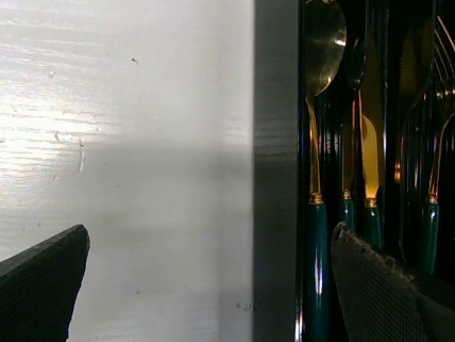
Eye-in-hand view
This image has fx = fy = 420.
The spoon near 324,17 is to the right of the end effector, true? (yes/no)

Yes.

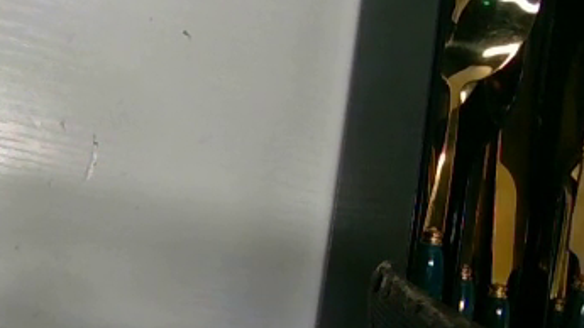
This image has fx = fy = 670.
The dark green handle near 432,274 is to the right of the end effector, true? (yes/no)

Yes.

